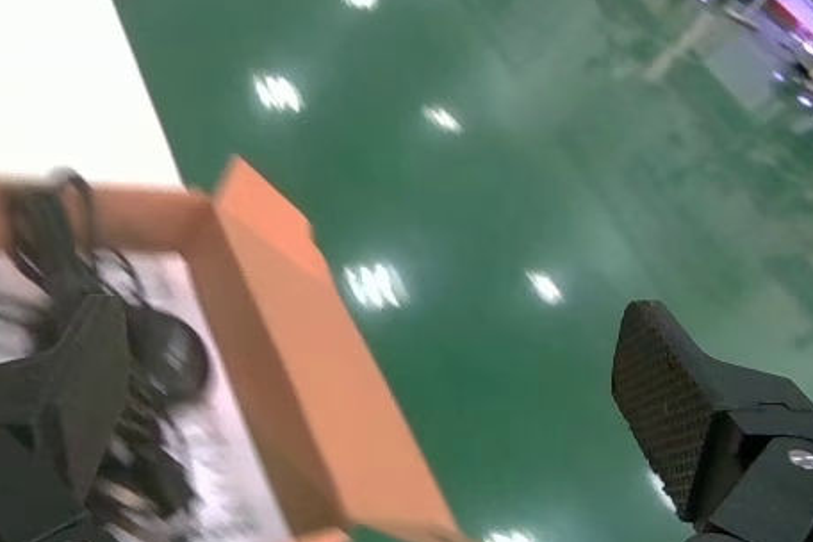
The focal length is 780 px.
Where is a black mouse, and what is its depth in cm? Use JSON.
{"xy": [170, 355], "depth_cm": 45.9}
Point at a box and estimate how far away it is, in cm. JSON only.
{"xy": [332, 437], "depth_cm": 47.0}
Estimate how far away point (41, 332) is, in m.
0.445
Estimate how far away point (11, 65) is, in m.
0.575
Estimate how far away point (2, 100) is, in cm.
55.0
